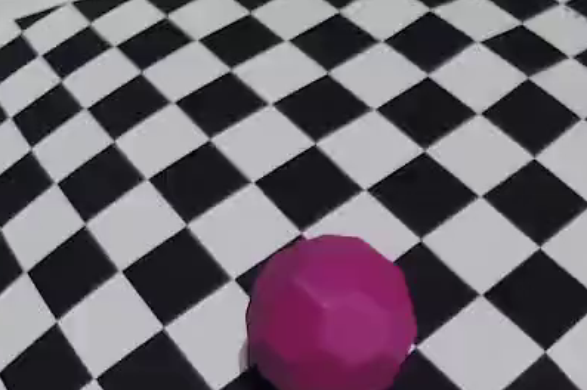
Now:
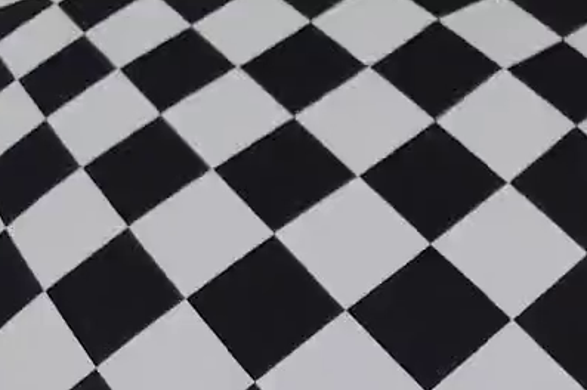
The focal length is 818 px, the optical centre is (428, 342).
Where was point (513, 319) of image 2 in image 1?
[481, 197]
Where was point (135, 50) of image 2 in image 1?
[209, 28]
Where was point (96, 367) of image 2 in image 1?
[186, 225]
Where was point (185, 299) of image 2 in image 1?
[252, 183]
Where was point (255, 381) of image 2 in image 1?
[301, 233]
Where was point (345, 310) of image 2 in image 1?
[364, 190]
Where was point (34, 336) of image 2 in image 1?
[139, 208]
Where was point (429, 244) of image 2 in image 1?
[424, 151]
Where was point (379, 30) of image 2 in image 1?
[387, 16]
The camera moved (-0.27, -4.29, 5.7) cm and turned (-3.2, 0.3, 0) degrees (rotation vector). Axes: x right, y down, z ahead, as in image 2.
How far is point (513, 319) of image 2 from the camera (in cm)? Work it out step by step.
In image 1: (481, 197)
Lens distortion: small
With the camera's turn undone = (481, 197) rotated by (3.2, -0.3, 0) degrees = (477, 149)
Shift in y = 149 − 319 = -170 px
Pixels from centre = 149 − 342 = -193 px
Depth = (focal length × move down − pixels from centre × move ahead) ÷ shift = (818 × (-4.29) − (-193) × 5.7) ÷ (-170) = (-3509.22 − (-1100.1)) ÷ (-170) = -2409.12 ÷ (-170) = 14.2 cm
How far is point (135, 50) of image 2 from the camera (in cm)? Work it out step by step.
In image 1: (209, 28)
Lens distortion: too large to triangulate
Estimated depth ≈ 16.1 cm
